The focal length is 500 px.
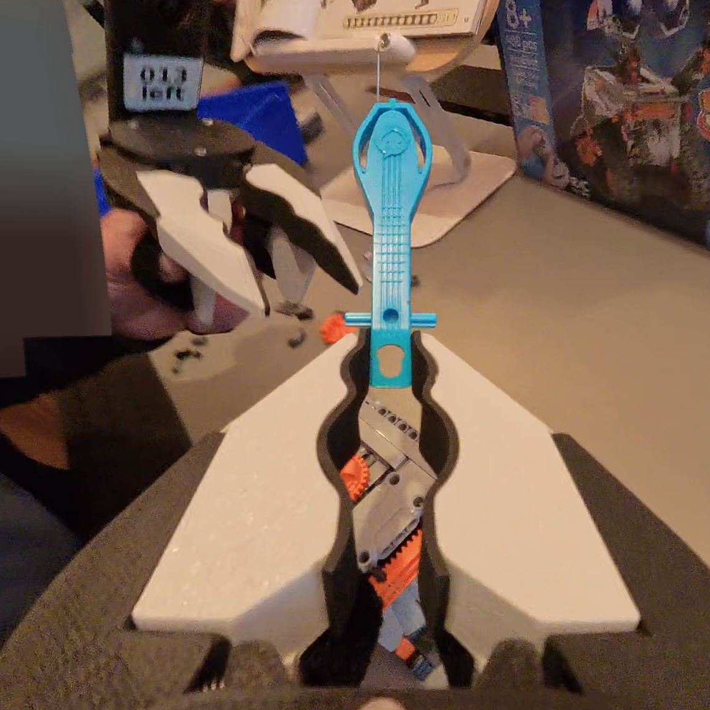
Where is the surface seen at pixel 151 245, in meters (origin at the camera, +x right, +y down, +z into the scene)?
(-0.098, -0.052, 0.257)

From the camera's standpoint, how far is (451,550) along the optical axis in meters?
0.070

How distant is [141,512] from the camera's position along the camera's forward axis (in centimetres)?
7.8

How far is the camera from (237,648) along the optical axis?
0.194ft

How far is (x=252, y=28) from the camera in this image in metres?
0.517

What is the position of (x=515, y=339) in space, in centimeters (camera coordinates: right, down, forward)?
(12.6, -1.0, 38.4)

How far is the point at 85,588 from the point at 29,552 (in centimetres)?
28.3

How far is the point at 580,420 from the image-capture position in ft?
1.042

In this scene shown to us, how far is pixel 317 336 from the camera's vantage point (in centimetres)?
47.4

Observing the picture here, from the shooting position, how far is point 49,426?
1.627ft

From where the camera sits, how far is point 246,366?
1.578ft

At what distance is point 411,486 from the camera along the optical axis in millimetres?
215

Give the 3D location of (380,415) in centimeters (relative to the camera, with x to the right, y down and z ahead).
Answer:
(1.3, 3.1, 24.6)
